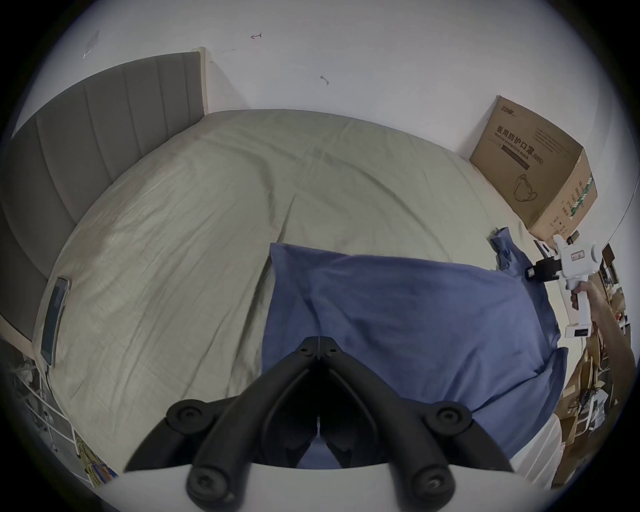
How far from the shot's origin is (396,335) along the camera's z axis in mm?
168

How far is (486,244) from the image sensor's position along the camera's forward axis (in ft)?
0.989

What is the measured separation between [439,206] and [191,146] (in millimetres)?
638

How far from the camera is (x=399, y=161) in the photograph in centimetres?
44.9

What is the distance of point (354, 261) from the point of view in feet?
0.696

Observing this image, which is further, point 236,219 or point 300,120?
point 300,120

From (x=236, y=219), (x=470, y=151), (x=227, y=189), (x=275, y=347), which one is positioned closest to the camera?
(x=275, y=347)

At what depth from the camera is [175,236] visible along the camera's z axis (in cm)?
20.8

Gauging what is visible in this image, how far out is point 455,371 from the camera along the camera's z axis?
149mm

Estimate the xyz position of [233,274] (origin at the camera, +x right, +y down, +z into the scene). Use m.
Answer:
(-0.093, 0.019, 0.190)

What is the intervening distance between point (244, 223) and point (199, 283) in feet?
0.320

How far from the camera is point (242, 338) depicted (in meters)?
0.154

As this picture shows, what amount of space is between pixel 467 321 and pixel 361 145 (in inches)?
19.60

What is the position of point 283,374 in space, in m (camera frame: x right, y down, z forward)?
(-0.015, 0.049, 0.068)

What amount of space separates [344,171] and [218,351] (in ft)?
1.184

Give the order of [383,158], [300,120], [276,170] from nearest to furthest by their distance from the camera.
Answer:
[276,170]
[383,158]
[300,120]

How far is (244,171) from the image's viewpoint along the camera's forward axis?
31.1 centimetres

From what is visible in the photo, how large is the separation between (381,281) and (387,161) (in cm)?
37.7

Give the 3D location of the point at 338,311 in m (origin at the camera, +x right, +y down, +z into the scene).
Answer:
(0.017, 0.053, 0.176)

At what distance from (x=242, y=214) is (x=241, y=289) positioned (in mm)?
115

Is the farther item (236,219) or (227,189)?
(227,189)

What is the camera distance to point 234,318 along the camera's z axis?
16.3 cm
